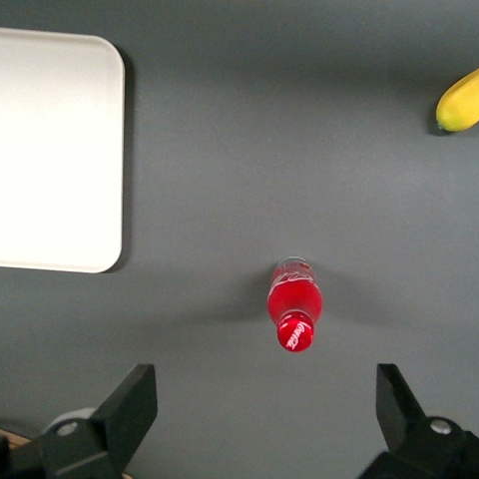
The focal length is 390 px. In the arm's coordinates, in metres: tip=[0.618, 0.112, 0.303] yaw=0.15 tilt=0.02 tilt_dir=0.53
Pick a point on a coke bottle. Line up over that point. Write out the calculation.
Coke bottle: at (294, 303)
Where the gripper would land: (274, 252)
Offset right in the image ~ 0.018 m
Offset up in the image ~ -0.019 m
Image right, in the arm's axes = (cos(yaw), sin(yaw)) = (cos(0.15), sin(0.15)) = (0.989, 0.149)
Image up, in the arm's axes = (-sin(yaw), cos(yaw)) = (-0.149, 0.989)
Move = offset right * image right + offset up * image up = 0.018 * (0.989, 0.149) + (-0.019) * (-0.149, 0.989) = (0.021, -0.016) m
New position = tip + move = (0.618, 0.112) + (0.021, -0.016) = (0.639, 0.096) m
Distance to move = sqrt(0.021**2 + (-0.016)**2) = 0.026 m
Already lined up (within 0.02 m)? 0.026 >= 0.02, so no
